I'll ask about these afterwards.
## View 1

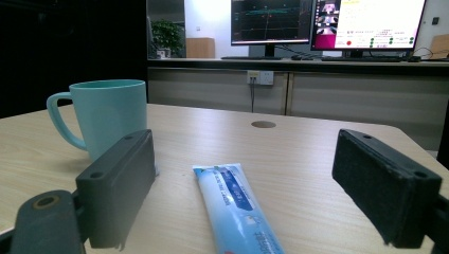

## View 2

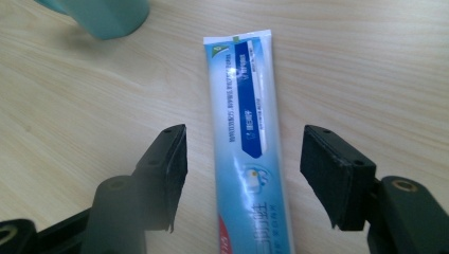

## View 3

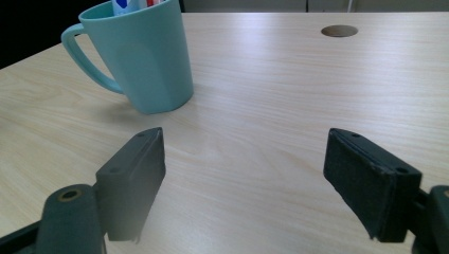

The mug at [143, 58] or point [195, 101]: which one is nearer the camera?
mug at [143, 58]
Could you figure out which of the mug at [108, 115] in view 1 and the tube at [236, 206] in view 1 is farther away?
mug
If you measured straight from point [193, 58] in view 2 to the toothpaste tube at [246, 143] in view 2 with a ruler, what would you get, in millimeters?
109
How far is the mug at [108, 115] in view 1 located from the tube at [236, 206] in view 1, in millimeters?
184
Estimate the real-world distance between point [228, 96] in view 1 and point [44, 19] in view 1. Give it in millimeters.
1029
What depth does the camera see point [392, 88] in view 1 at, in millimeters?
1241
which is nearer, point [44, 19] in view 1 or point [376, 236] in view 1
point [376, 236] in view 1
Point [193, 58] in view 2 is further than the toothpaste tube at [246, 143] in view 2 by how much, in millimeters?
73
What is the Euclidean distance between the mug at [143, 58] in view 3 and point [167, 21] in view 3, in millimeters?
37
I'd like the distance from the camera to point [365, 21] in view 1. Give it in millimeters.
1408
